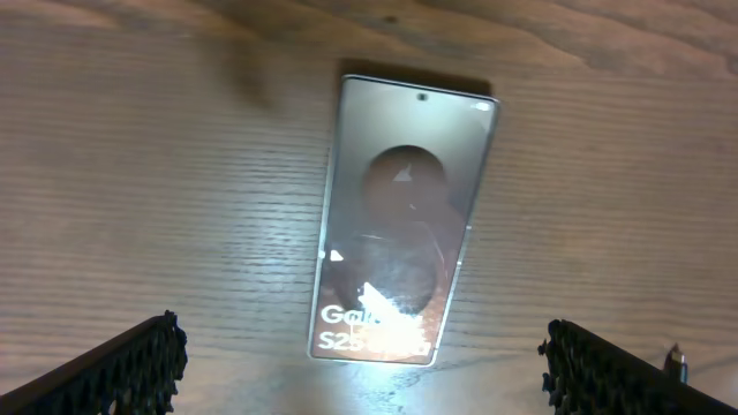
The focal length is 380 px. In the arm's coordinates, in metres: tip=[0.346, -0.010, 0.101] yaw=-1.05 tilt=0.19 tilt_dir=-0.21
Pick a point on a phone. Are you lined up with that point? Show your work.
Phone: pixel (403, 219)
Going straight down, the gripper lands at: (344, 207)
Offset right in the picture ≈ 0.031 m
Offset up in the picture ≈ -0.006 m
Picture right, in the arm's axes = (cos(yaw), sin(yaw)) = (cos(-1.05), sin(-1.05)) = (0.498, -0.867)
Picture up, in the arm's axes = (-sin(yaw), cos(yaw)) = (0.867, 0.498)
Move = offset right × picture right + offset up × picture up = 0.031 × (0.498, -0.867) + (-0.006) × (0.867, 0.498) = (0.010, -0.030) m
Target = tip + move = (0.346, -0.010) + (0.010, -0.030) = (0.356, -0.040) m
Distance to move = √(0.010² + (-0.030)²) = 0.032 m
Lined up (within 0.02 m)? 0.032 ≥ 0.02, so no
